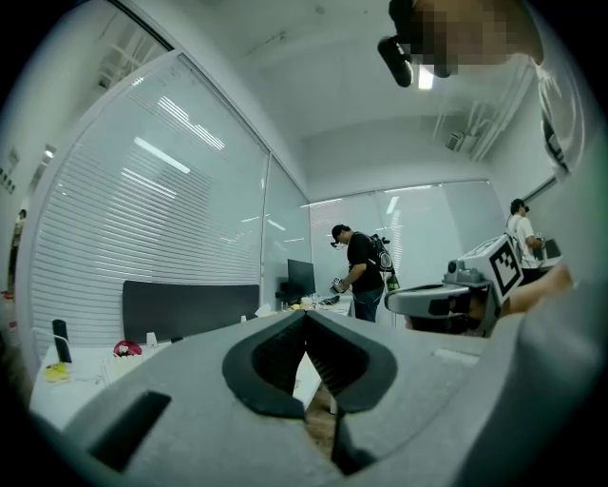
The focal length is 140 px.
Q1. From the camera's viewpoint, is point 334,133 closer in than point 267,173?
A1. no

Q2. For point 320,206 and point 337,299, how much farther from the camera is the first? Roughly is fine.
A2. In this image, point 320,206 is behind point 337,299 by roughly 3 feet.

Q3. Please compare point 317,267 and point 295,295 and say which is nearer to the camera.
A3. Of the two, point 317,267 and point 295,295, the one nearest the camera is point 295,295.

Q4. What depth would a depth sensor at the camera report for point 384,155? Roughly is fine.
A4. The scene depth at point 384,155 is 7 feet.

